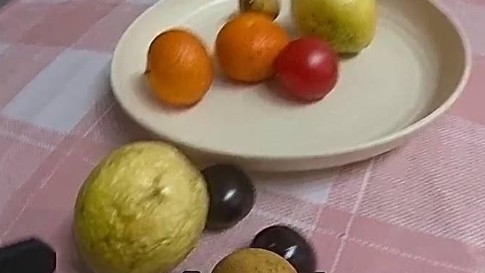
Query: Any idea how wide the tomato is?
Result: Roughly 1.2 in.
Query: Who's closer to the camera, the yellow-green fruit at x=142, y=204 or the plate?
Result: The yellow-green fruit is closest.
